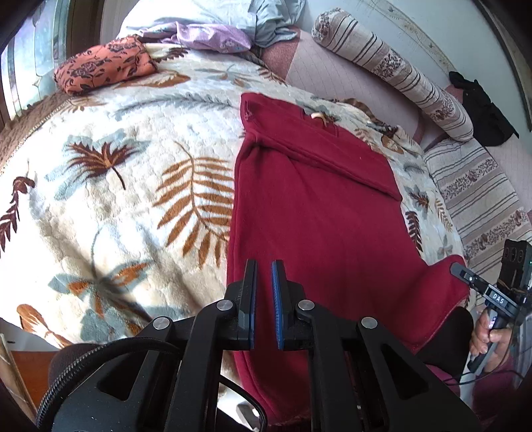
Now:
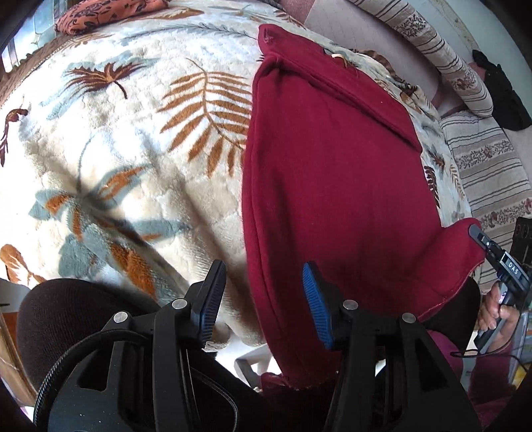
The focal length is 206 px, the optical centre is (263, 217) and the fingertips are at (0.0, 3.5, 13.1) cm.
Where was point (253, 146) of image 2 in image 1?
[235, 235]
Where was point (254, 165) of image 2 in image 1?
[236, 253]
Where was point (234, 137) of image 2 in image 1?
[219, 229]
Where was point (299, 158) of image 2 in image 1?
[276, 242]
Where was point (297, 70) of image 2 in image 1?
[275, 146]
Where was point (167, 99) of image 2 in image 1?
[160, 191]
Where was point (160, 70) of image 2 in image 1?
[152, 156]
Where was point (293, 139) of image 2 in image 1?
[271, 224]
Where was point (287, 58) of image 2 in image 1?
[266, 135]
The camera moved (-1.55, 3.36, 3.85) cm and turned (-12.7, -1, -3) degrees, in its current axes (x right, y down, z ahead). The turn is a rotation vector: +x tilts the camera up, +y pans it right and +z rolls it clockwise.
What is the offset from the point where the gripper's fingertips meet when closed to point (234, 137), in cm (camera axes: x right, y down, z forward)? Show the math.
In image 1: (219, 229)
Lens distortion: too large to triangulate
Estimated depth ≈ 16.6 cm
Right of the camera ≈ -2.5 cm
Down from the camera ≈ -7.0 cm
Offset = (right, down, depth) - fingertips = (-2.5, -7.0, 16.6) - (0.0, 3.5, 13.1) = (-2.5, -10.5, 3.5) cm
Is that point where the fingertips would close? no
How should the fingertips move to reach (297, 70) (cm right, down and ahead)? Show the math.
In image 1: (275, 146)
Lens distortion: too large to triangulate
Estimated depth ≈ 22.6 cm
Right of the camera ≈ 4.7 cm
Down from the camera ≈ -20.2 cm
Offset = (right, down, depth) - fingertips = (4.7, -20.2, 22.6) - (0.0, 3.5, 13.1) = (4.7, -23.7, 9.5) cm
Is that point where the fingertips would close? no
